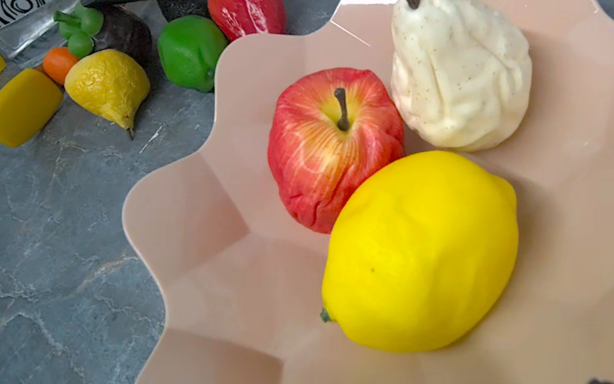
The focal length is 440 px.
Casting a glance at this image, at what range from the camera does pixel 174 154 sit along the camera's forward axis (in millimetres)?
355

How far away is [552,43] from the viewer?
7.70 inches

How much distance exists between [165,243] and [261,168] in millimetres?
61

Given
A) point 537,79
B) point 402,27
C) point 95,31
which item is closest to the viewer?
point 402,27

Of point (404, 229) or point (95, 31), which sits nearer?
point (404, 229)

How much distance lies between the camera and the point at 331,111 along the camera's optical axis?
0.636 feet

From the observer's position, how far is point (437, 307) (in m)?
0.155

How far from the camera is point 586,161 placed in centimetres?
17.9

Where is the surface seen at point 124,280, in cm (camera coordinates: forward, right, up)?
(30.9, -10.9, -4.9)

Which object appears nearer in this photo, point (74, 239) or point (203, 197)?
point (203, 197)

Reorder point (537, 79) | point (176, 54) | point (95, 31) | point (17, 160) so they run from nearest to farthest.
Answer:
point (537, 79), point (176, 54), point (95, 31), point (17, 160)

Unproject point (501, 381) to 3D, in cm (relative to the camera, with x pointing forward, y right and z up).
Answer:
(15.2, 6.9, -6.3)

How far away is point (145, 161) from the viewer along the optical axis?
36.5 cm

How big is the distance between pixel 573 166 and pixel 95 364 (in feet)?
0.899

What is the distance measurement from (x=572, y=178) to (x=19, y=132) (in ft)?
1.474

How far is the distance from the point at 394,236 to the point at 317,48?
0.145 m

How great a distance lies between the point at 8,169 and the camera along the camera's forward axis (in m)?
0.449

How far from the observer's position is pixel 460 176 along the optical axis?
16.6cm

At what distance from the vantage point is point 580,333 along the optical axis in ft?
0.471

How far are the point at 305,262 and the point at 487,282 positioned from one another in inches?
3.87

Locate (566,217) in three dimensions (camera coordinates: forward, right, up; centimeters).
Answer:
(17.6, 11.2, -1.1)

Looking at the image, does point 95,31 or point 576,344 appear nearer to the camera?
point 576,344

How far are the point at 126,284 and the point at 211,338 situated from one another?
0.419ft
